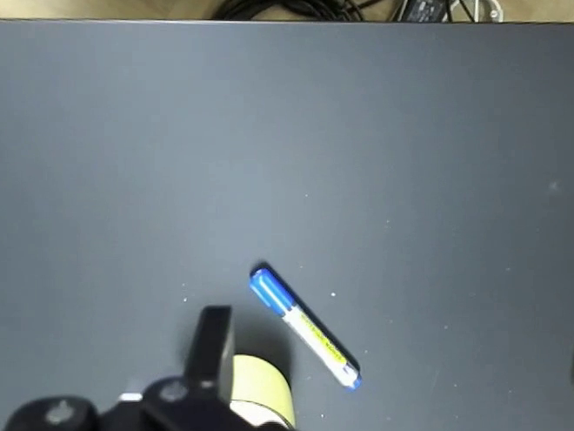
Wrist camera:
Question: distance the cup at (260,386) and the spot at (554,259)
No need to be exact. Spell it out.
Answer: Two hundred sixty-two millimetres

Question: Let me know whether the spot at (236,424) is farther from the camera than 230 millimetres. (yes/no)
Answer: No

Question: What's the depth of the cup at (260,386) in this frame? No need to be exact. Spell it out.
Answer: Four hundred eighty-four millimetres

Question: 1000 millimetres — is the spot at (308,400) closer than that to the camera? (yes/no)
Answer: Yes

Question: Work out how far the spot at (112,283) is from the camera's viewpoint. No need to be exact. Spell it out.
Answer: Five hundred sixteen millimetres

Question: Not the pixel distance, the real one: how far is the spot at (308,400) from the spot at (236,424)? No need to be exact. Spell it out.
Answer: Four hundred sixty-eight millimetres

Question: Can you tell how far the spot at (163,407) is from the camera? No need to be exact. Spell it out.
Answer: One hundred eight millimetres

